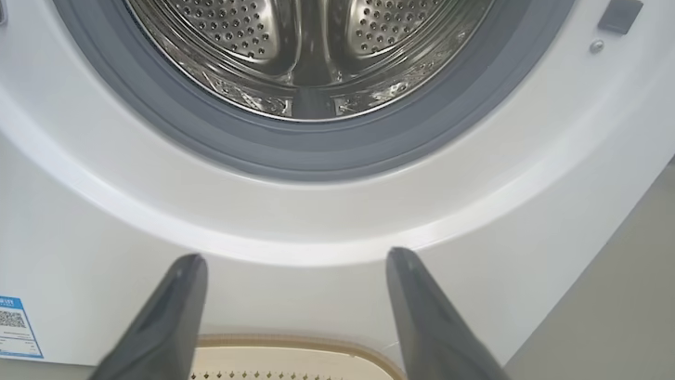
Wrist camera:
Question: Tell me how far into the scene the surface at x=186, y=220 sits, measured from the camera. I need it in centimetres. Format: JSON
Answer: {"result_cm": 35.9}

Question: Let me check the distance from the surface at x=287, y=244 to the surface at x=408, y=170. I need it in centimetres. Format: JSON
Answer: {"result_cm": 11.7}

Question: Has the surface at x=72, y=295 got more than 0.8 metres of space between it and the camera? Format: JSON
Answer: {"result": false}

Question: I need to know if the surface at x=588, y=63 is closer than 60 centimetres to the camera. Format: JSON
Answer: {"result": true}

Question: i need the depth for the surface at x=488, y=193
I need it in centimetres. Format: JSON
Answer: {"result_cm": 36.1}

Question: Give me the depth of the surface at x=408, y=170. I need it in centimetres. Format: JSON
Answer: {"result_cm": 35.1}

